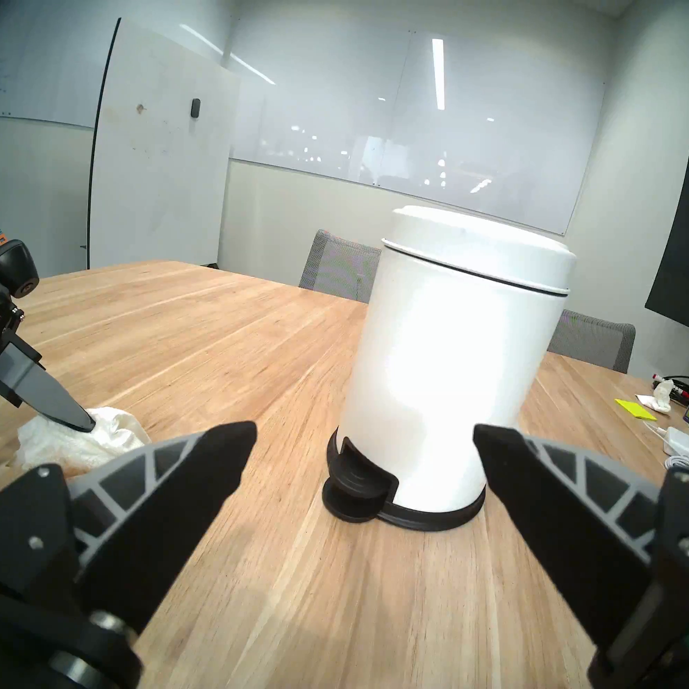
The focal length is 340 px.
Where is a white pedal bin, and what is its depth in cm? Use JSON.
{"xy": [449, 366], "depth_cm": 25.0}
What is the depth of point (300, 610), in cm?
20.9
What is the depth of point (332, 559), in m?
0.253
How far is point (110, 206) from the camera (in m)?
1.746
